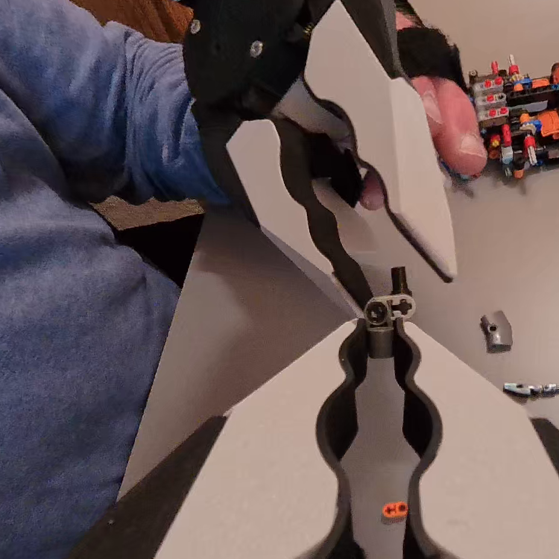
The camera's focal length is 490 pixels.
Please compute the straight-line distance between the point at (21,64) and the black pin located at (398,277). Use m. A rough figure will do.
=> 0.34
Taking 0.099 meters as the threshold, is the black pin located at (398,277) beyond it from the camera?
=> yep
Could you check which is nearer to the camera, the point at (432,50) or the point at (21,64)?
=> point at (432,50)
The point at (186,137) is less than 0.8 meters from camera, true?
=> yep
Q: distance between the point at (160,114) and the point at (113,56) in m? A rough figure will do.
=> 0.05
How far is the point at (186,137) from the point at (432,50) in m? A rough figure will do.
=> 0.25
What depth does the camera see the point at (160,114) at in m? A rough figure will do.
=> 0.42
